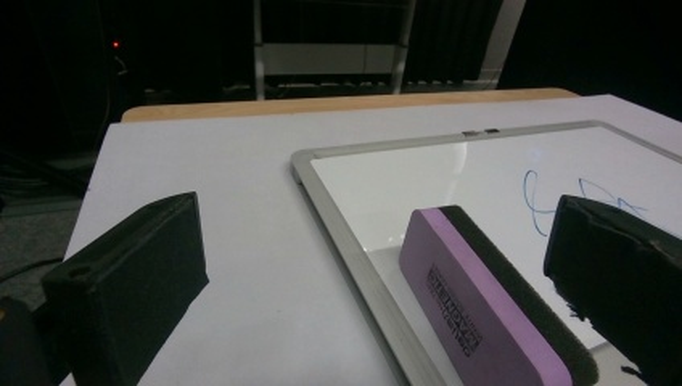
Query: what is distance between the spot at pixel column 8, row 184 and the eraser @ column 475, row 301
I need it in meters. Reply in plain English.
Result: About 1.500 metres.
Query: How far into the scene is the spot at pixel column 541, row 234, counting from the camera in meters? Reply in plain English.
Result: 0.275 metres, roughly.
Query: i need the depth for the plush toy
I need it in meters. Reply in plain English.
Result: I can't tell, because I don't see any plush toy.
